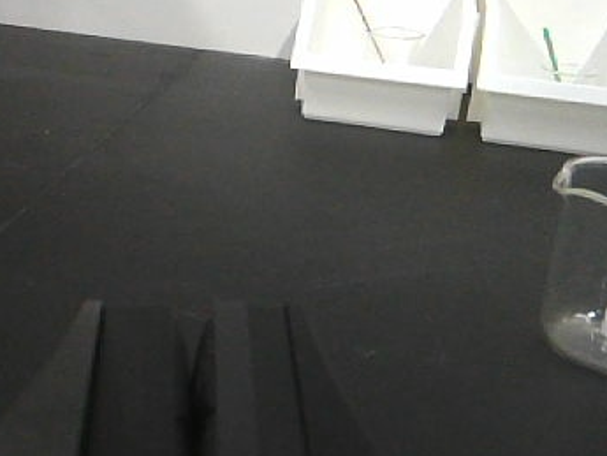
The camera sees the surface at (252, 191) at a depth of 25.8 inches.
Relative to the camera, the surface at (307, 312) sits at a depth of 19.9 inches.
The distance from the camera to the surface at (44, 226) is 22.3 inches.
